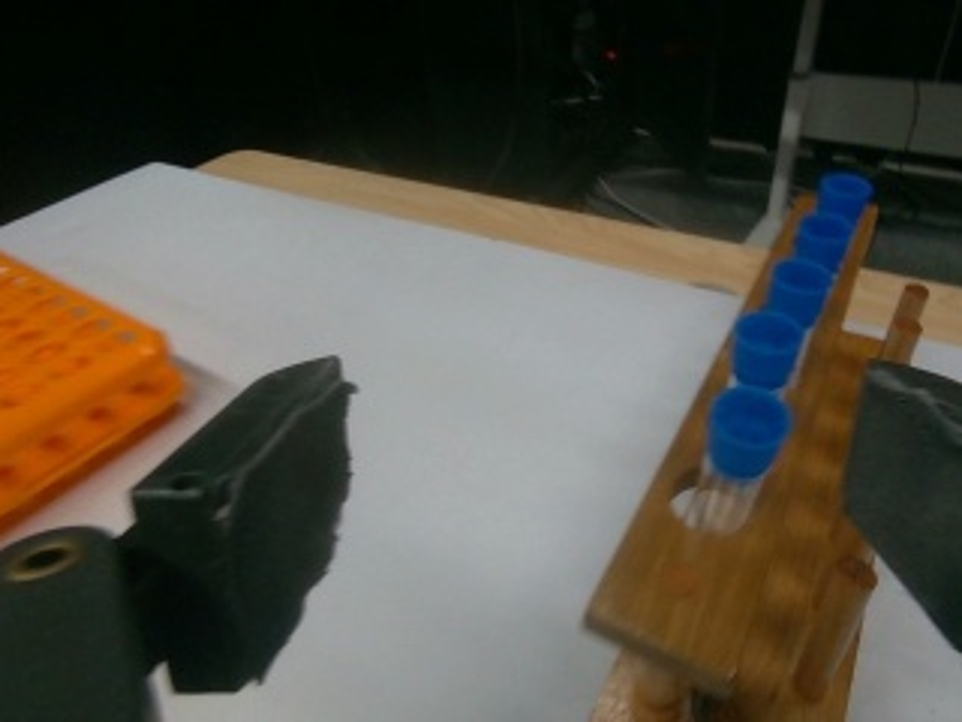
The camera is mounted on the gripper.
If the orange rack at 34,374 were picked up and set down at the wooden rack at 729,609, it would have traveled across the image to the right.
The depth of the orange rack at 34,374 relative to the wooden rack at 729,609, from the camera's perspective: farther.
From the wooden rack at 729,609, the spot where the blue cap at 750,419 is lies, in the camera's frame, 0cm to the right, 4cm up and 1cm back.
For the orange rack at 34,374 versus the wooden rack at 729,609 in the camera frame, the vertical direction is up.
